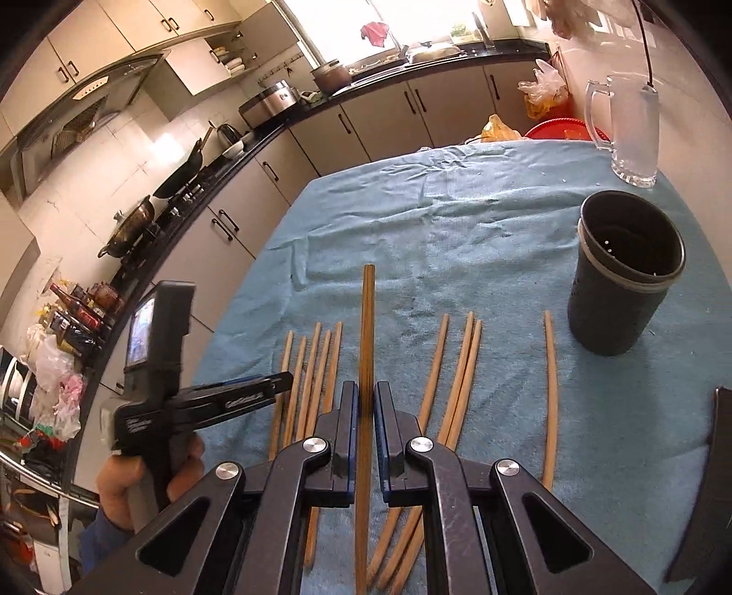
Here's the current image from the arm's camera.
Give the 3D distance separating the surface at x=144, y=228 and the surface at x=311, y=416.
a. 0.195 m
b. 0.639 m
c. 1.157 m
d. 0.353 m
c

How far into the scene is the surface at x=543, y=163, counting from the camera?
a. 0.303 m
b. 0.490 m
a

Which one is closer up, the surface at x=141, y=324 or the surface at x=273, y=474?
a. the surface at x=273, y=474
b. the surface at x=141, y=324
a

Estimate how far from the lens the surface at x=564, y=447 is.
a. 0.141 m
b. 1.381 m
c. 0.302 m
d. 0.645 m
a

